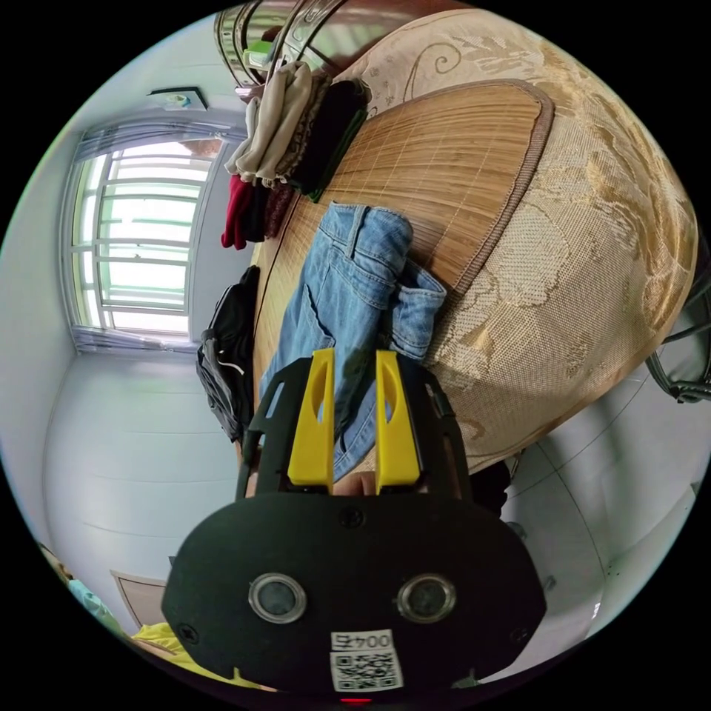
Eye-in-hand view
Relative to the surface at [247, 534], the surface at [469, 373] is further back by 81mm.
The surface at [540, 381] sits 98mm from the camera.
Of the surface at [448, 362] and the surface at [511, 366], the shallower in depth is the surface at [511, 366].
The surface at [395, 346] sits 147mm from the camera.
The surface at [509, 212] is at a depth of 87mm.
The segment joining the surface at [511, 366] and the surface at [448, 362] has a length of 41mm.
